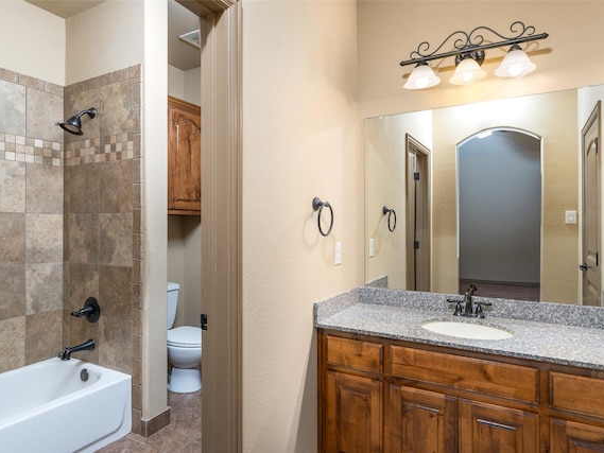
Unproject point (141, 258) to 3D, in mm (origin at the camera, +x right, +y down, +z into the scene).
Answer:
(-889, 177, 2097)

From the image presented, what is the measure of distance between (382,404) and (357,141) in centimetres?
141

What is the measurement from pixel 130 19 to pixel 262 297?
1.80 meters

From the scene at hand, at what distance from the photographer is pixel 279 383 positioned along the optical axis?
5.05 feet

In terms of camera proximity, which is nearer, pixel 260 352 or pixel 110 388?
pixel 260 352

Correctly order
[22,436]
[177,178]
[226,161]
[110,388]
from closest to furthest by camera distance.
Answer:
1. [226,161]
2. [22,436]
3. [110,388]
4. [177,178]

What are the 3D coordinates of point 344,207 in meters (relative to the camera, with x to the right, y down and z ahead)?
(0.23, -0.10, 2.07)

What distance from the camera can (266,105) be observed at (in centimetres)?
145

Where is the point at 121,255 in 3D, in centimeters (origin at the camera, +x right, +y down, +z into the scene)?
(-104, 16, 218)

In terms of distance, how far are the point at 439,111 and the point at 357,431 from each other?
1.64 meters

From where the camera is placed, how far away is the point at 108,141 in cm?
223

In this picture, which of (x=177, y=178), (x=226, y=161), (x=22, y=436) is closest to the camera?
(x=226, y=161)

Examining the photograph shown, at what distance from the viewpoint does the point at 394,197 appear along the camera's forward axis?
217 cm

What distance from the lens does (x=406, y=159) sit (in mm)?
2161

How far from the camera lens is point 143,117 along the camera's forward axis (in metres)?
2.11

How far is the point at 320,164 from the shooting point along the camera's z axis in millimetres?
1815

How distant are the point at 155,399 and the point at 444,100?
90.5 inches

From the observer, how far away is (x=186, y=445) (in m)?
2.07

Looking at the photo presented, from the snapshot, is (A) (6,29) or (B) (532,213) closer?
(B) (532,213)

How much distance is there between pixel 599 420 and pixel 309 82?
1699mm

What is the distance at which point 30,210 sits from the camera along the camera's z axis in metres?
2.32

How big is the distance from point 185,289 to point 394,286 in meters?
2.10

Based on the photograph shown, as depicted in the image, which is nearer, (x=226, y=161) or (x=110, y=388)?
(x=226, y=161)
